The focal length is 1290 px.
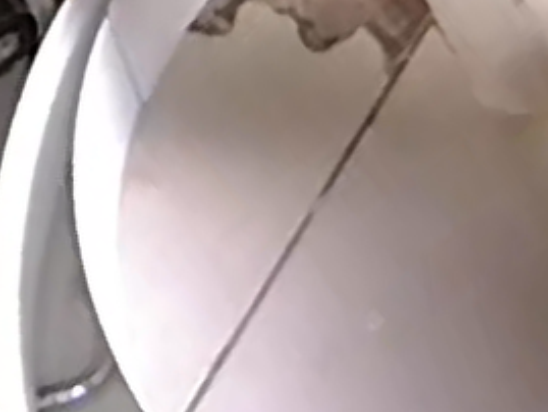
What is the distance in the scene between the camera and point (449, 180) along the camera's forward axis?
1.320 feet

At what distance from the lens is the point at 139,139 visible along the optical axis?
0.41 m

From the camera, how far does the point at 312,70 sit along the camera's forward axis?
418mm

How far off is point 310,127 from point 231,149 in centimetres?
2.6

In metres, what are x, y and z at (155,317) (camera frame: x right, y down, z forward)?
(-0.034, 0.032, 0.382)

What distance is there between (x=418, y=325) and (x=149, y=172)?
0.318 feet

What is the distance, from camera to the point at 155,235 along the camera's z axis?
15.61 inches

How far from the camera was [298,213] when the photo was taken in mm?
395

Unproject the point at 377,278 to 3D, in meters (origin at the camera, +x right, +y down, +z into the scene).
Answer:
(0.031, 0.021, 0.384)

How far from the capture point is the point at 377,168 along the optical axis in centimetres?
40.4

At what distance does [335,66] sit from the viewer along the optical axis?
41.9 cm

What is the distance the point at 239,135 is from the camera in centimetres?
40.9

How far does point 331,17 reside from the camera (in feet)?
1.40

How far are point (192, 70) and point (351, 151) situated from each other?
0.06 meters

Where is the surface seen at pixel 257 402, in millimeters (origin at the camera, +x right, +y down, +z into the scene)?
(-5, 55, 367)

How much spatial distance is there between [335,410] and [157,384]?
5.0 cm

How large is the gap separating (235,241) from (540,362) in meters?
0.10

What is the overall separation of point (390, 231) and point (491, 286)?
1.40 inches
